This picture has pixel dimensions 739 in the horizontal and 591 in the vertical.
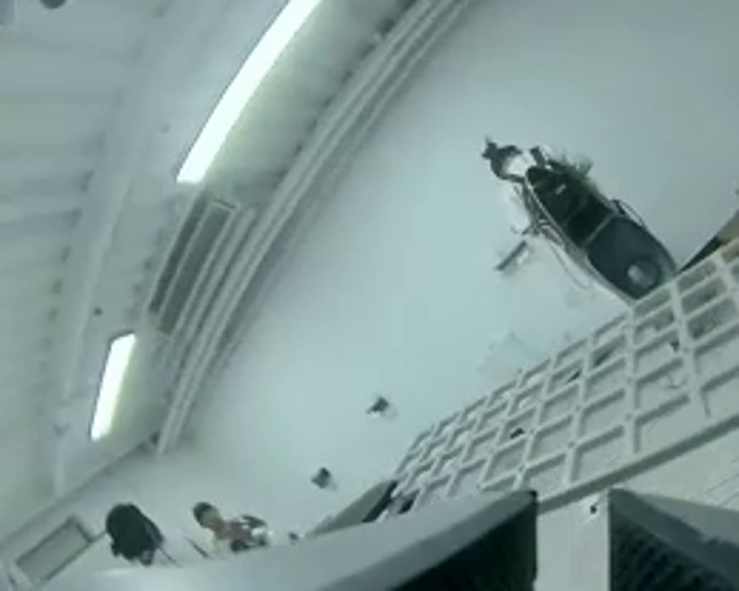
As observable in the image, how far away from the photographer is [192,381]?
4.384 m

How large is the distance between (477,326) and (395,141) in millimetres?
1552

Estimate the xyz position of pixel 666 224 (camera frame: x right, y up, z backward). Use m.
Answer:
(1.971, 0.513, -2.445)

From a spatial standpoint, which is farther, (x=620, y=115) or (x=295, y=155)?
(x=295, y=155)

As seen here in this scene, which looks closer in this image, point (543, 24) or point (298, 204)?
point (543, 24)

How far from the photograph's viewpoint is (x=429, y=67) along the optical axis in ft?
9.914

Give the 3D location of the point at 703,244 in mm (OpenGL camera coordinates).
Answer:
(2231, 373, -2339)

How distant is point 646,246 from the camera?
1.653 m

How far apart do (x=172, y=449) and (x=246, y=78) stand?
4.369m

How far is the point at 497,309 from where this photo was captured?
10.462ft

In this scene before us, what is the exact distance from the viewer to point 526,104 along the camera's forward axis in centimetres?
274.8

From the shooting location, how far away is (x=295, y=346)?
413.7 cm

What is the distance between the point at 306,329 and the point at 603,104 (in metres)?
3.037

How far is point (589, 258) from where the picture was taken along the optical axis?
1.815m

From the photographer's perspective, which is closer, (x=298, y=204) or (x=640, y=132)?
(x=640, y=132)

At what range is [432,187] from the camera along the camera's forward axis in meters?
3.210

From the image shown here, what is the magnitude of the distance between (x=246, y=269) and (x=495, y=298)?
198.5 centimetres

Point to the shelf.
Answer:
(643, 375)
